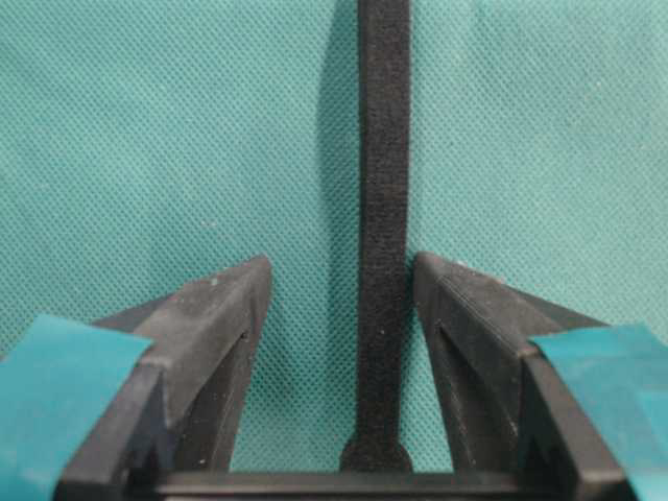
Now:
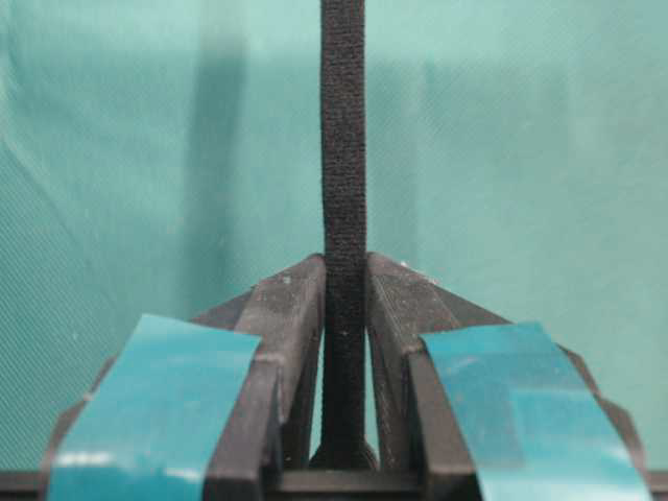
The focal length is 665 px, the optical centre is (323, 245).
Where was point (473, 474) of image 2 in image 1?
on the gripper
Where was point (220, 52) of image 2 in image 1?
out of view
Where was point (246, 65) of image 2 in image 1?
out of view
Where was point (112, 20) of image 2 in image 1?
out of view
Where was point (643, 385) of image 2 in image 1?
out of view
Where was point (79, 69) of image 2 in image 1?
out of view
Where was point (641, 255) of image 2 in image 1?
out of view
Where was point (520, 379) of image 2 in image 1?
on the gripper
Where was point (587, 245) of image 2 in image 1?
out of view
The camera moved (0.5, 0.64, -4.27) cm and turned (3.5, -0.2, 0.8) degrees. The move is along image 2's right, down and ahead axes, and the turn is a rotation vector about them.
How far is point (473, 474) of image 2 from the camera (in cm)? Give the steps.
Same point in image 1: it moves with the camera, so can't triangulate
Estimated depth: about 6.3 cm
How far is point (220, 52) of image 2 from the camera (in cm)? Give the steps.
Same point in image 1: out of view, so can't triangulate
Estimated depth: about 21.4 cm
